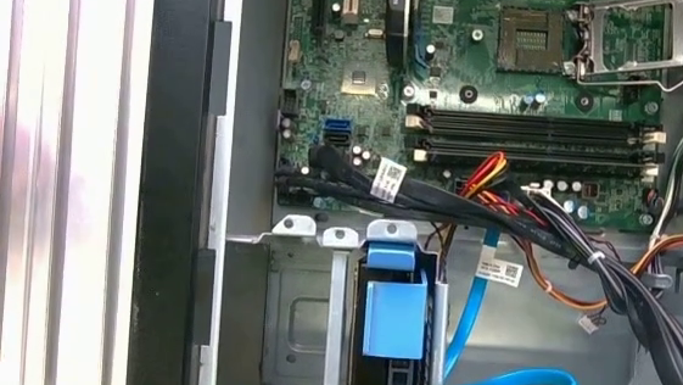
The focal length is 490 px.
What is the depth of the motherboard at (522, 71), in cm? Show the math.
Actual span ≈ 23.5 cm
Opposite edges: (287, 50), (661, 84)
Span in pixels = √((661 − 287)² + (84 − 50)²) = 376 px
Distance = focal length × actual span / span in pixels = 490 × 23.5 / 376 = 30.6 cm
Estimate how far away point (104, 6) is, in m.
0.335
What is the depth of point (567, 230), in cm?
25.2
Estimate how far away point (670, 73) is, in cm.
29.3
